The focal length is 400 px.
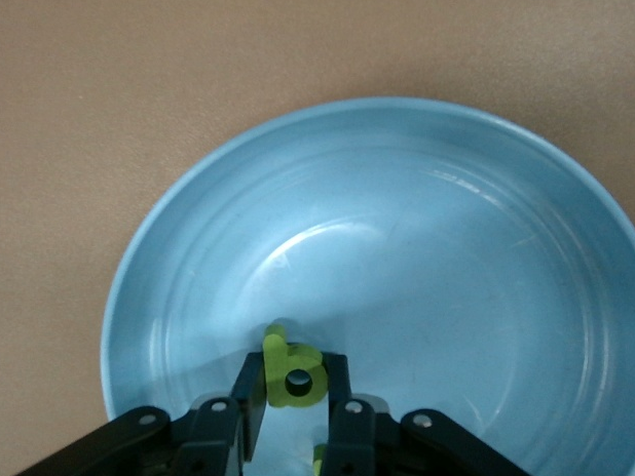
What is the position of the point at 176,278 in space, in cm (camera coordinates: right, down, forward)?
(-5.4, 1.6, 15.3)

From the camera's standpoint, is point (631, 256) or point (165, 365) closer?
point (631, 256)

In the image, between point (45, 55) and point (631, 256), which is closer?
point (631, 256)

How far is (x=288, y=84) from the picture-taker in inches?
5.88

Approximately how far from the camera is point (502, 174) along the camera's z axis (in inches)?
5.38

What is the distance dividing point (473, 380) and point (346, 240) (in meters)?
0.078

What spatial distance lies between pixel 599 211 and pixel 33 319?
0.223m

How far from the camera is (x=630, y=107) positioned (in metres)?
0.145

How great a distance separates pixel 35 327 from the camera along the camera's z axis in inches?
6.78

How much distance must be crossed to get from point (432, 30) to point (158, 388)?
0.172m

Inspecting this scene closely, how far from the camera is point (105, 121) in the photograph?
0.507ft

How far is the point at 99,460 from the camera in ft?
0.305

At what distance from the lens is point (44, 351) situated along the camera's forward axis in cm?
17.4

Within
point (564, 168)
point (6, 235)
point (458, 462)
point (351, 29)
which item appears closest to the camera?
point (458, 462)

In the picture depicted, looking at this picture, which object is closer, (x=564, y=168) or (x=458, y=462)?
(x=458, y=462)

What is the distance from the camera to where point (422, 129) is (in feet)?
0.429

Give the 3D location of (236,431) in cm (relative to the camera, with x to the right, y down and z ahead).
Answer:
(-2.2, 5.2, 10.7)

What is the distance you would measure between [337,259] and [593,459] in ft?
0.408

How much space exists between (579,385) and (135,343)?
0.563 ft

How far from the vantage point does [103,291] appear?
6.60 inches

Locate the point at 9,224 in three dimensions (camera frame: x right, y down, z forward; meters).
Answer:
(-0.127, -0.006, 0.164)

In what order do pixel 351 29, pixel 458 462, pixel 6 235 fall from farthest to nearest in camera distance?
pixel 6 235 > pixel 351 29 > pixel 458 462

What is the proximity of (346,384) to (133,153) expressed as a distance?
0.391 ft
